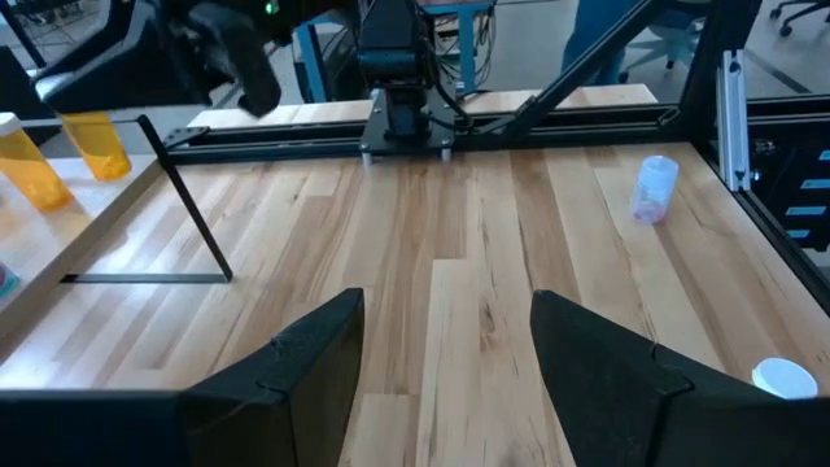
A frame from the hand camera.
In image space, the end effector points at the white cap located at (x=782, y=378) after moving down.
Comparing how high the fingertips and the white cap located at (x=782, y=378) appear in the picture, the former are higher.
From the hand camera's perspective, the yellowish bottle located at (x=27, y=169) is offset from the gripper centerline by 0.4 cm up.
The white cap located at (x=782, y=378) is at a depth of 23.3 cm.
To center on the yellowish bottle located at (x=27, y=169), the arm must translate left.
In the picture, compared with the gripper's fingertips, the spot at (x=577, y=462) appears lower.
